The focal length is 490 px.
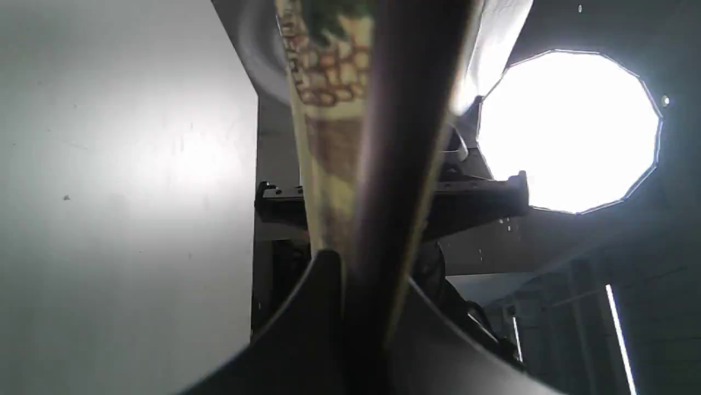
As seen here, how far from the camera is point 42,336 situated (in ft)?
0.87

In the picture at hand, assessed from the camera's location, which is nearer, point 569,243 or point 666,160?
point 666,160

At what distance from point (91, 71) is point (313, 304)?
0.977ft

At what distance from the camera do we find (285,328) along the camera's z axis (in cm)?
8.1

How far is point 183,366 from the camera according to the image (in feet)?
1.45

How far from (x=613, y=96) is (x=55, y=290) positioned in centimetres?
315.9

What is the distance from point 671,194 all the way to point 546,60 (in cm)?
178.3

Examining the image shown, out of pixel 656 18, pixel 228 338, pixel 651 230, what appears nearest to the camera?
pixel 228 338

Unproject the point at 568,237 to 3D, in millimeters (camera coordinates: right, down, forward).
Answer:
(2275, 703, 5052)

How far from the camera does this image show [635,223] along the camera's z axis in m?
4.29

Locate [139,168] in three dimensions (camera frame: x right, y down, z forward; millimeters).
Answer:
(-159, 0, 385)

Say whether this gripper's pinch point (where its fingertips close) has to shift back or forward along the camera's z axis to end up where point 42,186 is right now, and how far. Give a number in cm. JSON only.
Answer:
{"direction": "forward", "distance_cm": 15.0}

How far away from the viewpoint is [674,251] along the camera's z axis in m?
3.94

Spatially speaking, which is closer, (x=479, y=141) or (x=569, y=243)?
(x=479, y=141)

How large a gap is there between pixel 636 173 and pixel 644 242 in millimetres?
1836

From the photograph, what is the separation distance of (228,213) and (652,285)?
4713mm

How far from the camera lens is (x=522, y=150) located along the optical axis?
2877 millimetres

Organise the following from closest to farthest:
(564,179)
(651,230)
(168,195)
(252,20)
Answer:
(168,195) < (252,20) < (564,179) < (651,230)

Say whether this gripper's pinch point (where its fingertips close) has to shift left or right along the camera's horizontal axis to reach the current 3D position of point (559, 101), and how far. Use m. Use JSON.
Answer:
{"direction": "right", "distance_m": 1.251}

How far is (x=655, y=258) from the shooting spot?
4.18 meters

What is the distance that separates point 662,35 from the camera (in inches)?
137.06

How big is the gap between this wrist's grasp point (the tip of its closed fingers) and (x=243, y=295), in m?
0.56

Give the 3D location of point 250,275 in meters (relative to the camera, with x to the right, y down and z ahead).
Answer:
(-0.132, 0.149, 0.692)

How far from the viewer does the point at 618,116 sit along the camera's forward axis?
2853 mm

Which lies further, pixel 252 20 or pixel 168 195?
pixel 252 20

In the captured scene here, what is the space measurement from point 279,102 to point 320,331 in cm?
229.8

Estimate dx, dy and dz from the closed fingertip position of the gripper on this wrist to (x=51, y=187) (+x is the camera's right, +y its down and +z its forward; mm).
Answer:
(-166, -19, 157)
